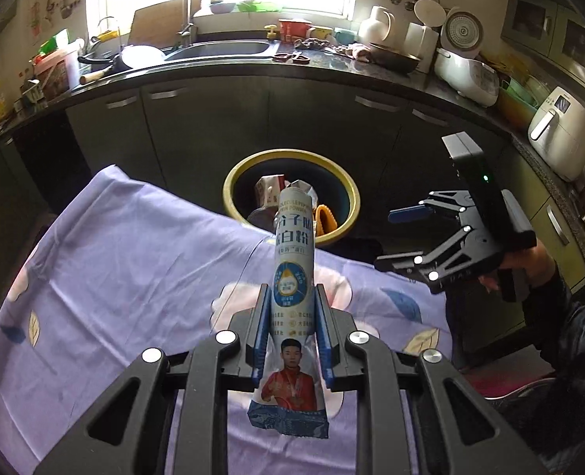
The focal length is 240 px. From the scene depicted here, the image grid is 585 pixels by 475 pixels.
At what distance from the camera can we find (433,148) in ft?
2.214

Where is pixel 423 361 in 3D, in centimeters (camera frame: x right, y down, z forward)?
(4.2, 4.0, 6.2)

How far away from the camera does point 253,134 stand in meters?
0.682

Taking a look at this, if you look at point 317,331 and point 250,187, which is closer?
point 317,331

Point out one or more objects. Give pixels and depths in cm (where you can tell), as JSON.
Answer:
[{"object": "rice cooker", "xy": [467, 76], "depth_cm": 55.2}, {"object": "air fryer", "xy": [560, 133]}, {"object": "dark counter", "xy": [254, 64], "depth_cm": 49.7}, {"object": "purple flowered tablecloth", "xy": [136, 270], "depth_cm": 23.6}]

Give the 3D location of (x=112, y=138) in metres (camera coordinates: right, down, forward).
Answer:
(-0.661, -0.359, 0.646)

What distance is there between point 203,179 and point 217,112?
288 millimetres

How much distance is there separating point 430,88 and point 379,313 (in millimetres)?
745

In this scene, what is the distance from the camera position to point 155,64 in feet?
1.734

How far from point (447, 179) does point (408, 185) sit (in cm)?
16.9

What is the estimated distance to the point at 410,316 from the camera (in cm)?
23.6

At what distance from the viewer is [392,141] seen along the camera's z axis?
674mm

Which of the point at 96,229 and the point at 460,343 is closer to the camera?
the point at 96,229

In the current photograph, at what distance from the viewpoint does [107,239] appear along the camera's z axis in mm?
253

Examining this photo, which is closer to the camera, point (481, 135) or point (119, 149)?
point (481, 135)

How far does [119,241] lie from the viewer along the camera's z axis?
255 millimetres

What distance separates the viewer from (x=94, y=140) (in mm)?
635

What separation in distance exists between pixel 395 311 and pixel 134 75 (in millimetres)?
843
